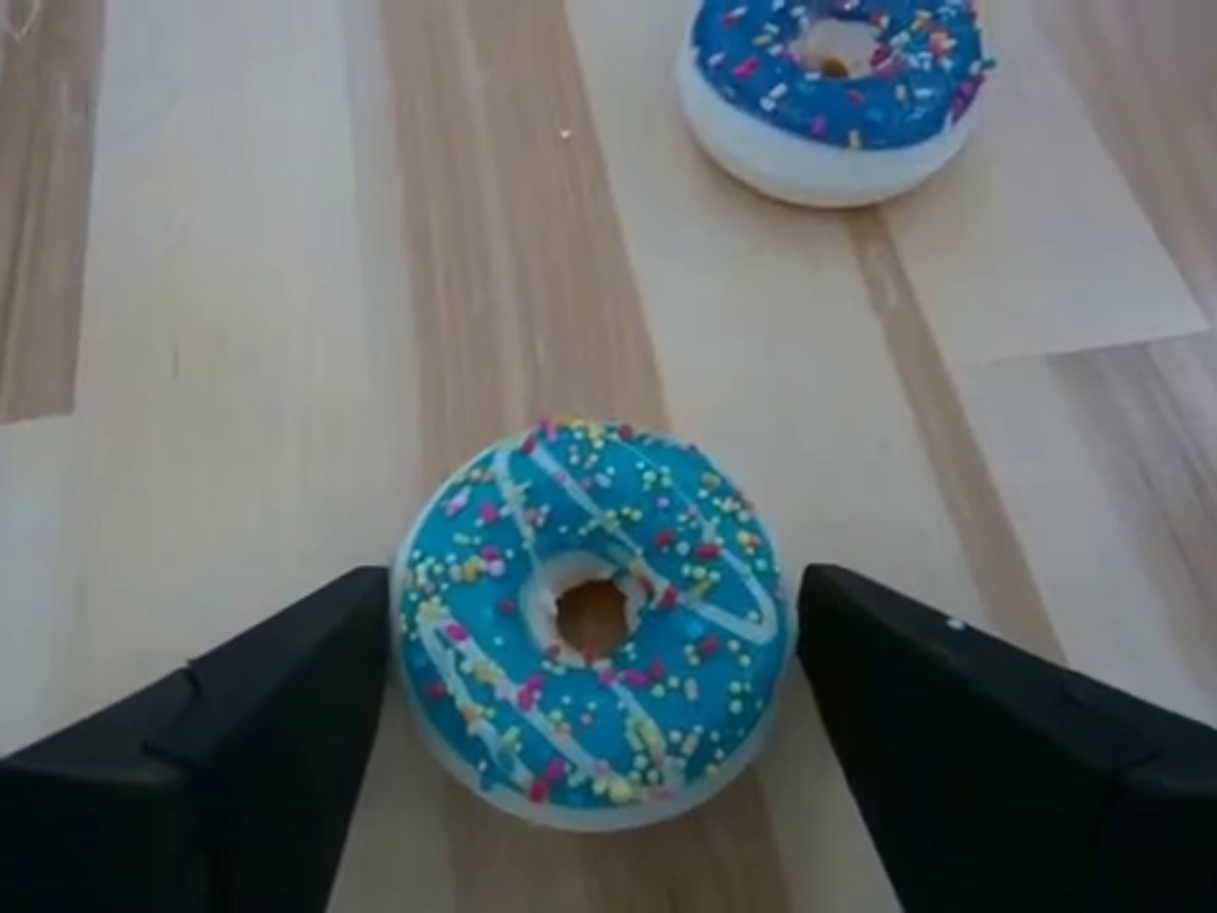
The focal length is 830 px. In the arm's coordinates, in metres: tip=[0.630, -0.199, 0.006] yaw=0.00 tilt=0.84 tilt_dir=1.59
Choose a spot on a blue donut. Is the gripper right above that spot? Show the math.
Blue donut: pixel (886, 110)
Spot straight below the gripper: (604, 609)
Error right in the image ≈ 0.038 m
Error up in the image ≈ 0.059 m
Image right, in the arm's axes = (cos(yaw), sin(yaw)) = (cos(0.00), sin(0.00)) = (1.000, 0.000)
Image up, in the arm's axes = (-sin(yaw), cos(yaw)) = (0.000, 1.000)
Move = error right × image right + error up × image up = 0.038 × (1.000, 0.000) + 0.059 × (0.000, 1.000) = (0.038, 0.059) m
Goal = tip + move = (0.630, -0.199) + (0.038, 0.059) = (0.668, -0.140) m
Distance to move = √(0.038² + 0.059²) = 0.070 m
Lined up (within 0.02 m)? 0.070 ≥ 0.02, so no
